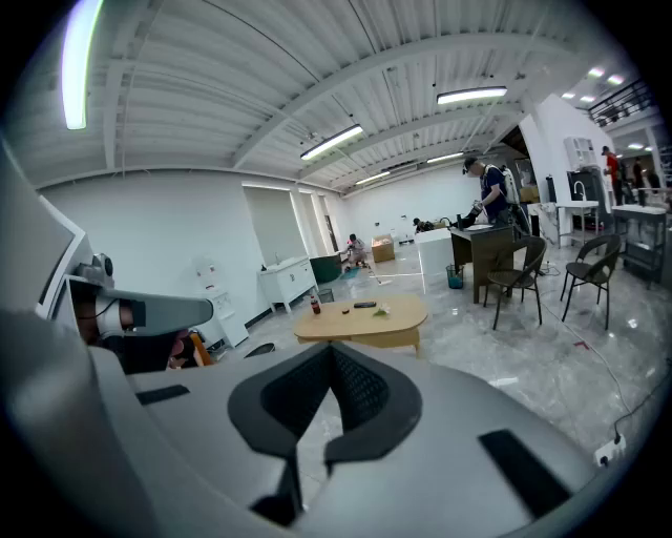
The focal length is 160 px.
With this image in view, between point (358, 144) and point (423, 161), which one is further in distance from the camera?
point (423, 161)

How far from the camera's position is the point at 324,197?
5289mm

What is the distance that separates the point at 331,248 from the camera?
5.296 metres

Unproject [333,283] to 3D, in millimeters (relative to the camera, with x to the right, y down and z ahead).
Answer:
(-21, 430, 3704)

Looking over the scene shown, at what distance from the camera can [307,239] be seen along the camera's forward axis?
14.044 ft

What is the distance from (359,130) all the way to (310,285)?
2945mm

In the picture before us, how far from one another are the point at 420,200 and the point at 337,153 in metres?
3.220

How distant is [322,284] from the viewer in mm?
3828

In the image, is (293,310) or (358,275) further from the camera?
(358,275)

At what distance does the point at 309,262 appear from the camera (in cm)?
332.2

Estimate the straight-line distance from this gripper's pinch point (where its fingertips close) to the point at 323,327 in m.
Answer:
1.049

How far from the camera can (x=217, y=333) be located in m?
1.937

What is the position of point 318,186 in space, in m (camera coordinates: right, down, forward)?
(-0.527, -2.653, 5.040)

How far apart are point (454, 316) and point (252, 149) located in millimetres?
3436

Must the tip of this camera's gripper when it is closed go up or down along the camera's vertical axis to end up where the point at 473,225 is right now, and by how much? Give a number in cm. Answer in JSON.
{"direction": "up", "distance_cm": 53.2}

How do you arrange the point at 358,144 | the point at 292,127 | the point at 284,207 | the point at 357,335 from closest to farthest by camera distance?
the point at 357,335
the point at 292,127
the point at 358,144
the point at 284,207

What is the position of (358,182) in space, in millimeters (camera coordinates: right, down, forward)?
(841, -2857, 5098)

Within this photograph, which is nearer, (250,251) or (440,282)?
(440,282)

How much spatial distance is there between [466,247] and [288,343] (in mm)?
2682

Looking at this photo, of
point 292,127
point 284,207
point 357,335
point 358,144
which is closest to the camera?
point 357,335

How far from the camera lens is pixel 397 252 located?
16.178 feet

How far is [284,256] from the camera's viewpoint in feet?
11.491

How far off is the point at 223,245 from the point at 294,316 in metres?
1.615

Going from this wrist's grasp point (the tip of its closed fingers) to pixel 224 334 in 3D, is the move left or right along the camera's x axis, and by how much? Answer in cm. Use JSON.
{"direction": "left", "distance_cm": 153.1}

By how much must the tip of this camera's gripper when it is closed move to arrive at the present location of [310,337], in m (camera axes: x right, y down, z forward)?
(-0.155, 0.440, 0.905)

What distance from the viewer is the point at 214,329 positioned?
6.268ft

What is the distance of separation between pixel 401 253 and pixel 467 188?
3.146m
